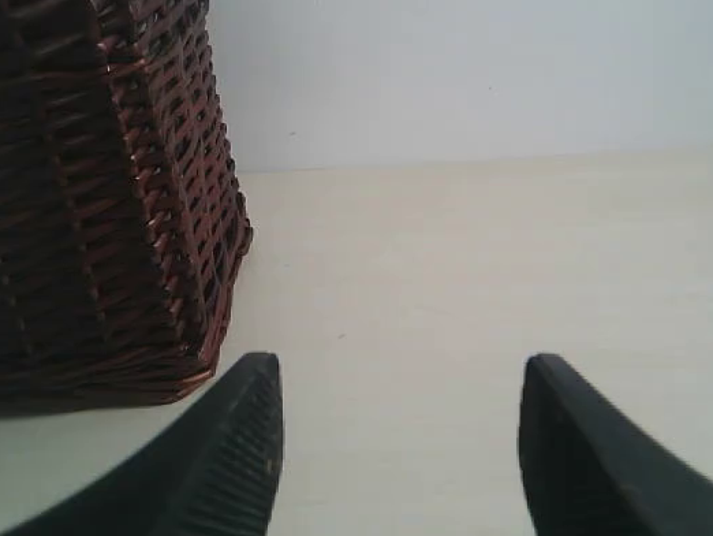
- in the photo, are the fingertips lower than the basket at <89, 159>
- Yes.
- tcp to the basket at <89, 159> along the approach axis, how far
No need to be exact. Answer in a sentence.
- Along where the gripper points, the separation between its tips and the basket at <89, 159> is 23 cm.
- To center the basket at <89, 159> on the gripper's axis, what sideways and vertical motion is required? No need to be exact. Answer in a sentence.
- To center the basket at <89, 159> on the tool axis, the gripper moves 16 cm to the left and 2 cm down.
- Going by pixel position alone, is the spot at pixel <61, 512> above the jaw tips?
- No.
